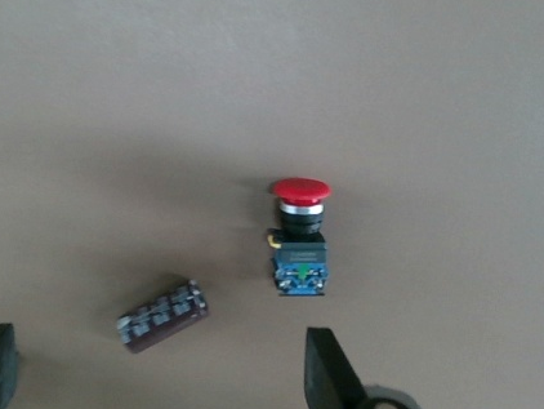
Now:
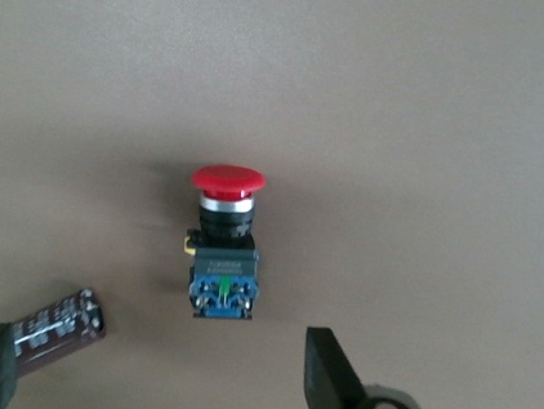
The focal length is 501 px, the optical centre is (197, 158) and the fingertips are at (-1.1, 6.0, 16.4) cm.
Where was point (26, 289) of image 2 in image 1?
[143, 281]
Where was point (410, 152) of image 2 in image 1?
[440, 162]
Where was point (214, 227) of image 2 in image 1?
[293, 226]
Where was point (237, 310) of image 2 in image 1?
[313, 289]
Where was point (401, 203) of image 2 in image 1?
[435, 202]
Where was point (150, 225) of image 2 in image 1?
[238, 227]
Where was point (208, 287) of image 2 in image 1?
[290, 272]
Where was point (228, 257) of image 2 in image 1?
[305, 248]
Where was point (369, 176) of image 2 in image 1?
[409, 182]
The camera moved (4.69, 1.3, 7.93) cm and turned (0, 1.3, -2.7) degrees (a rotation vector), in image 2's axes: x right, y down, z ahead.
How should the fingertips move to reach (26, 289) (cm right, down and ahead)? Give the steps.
In image 1: (143, 281)
Lens distortion: small
With the camera's turn undone = (143, 281) rotated by (0, -1.3, 2.7) degrees = (126, 278)
Shift in x = 126 - 26 = 100 px
Pixels from centre = 126 - 197 = -71 px
Depth = (focal length * move right - pixels from centre * move ahead) / shift = (501 * 4.69 - (-71) * 7.93) / 100 = (2349.69 - (-563.03)) / 100 = 2912.72 / 100 = 29.1 cm
Right of the camera = (x - centre x) * depth / focal length = (26 - 197) * 29.1 / 501 = -9.9 cm
Down from the camera = (y - centre y) * depth / focal length = (289 - 158) * 29.1 / 501 = 7.6 cm
Offset = (right, down, depth) - fingertips = (-9.9, 7.6, 29.1) - (-1.1, 6.0, 16.4) = (-8.8, 1.6, 12.7) cm
Between the fingers? no
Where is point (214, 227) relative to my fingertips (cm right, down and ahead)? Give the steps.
In image 1: (293, 226)
Lens distortion: small
With the camera's turn undone = (293, 226) rotated by (0, -1.3, 2.7) degrees = (278, 230)
Shift in x = 278 - 214 = 64 px
Pixels from centre = 278 - 197 = 81 px
Depth = (focal length * move right - pixels from centre * move ahead) / shift = (501 * 4.69 - 81 * 7.93) / 64 = (2349.69 - 642.33) / 64 = 1707.36 / 64 = 26.7 cm
Right of the camera = (x - centre x) * depth / focal length = (214 - 197) * 26.7 / 501 = 0.9 cm
Down from the camera = (y - centre y) * depth / focal length = (227 - 158) * 26.7 / 501 = 3.7 cm
Offset = (right, down, depth) - fingertips = (0.9, 3.7, 26.7) - (-1.1, 6.0, 16.4) = (2.0, -2.3, 10.3) cm
Between the fingers? no
